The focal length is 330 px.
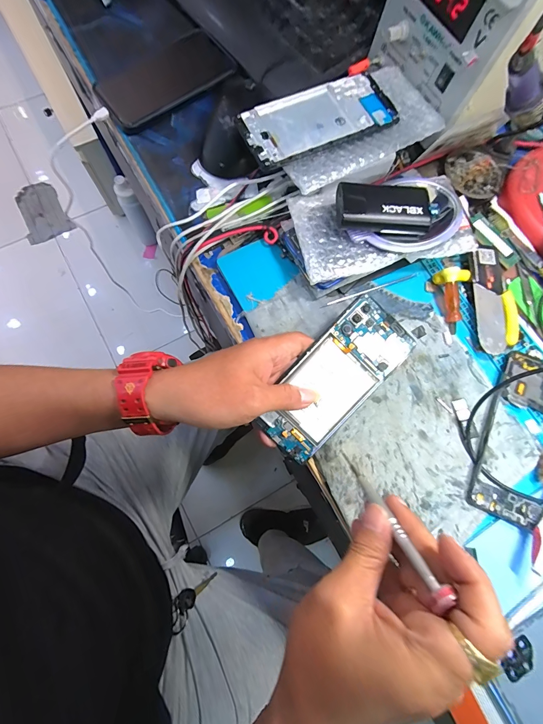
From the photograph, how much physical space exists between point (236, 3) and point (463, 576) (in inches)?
24.31

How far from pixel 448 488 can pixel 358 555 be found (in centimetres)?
14.7

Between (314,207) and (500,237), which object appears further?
(500,237)

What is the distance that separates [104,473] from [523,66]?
23.10 inches

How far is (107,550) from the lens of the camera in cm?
34.9

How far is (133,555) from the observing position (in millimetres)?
384

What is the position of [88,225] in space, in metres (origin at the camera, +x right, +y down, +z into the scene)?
(-0.734, -0.547, 1.312)

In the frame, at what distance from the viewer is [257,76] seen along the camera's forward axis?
39.4cm

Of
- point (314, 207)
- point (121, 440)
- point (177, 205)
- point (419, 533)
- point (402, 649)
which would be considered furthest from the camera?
point (121, 440)

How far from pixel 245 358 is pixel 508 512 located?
0.882ft

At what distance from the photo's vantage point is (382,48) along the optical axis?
0.374 meters

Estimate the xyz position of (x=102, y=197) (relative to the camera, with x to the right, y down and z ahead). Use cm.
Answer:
(-63.1, -61.5, 122.3)

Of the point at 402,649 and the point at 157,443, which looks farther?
the point at 157,443

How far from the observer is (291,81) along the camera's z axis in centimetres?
39.4

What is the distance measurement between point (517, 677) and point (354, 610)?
0.692 feet

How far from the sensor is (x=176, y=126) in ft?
1.280

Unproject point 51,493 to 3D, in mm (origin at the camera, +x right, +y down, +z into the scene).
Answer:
(-247, 148, 366)

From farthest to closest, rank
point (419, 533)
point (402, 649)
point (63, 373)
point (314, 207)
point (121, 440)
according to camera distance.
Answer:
point (121, 440) > point (314, 207) > point (63, 373) > point (419, 533) > point (402, 649)

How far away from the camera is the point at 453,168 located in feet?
1.257

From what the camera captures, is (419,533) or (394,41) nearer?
(419,533)

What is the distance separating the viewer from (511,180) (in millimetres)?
376

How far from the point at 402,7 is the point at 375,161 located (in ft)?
0.534

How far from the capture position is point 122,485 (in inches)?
18.41
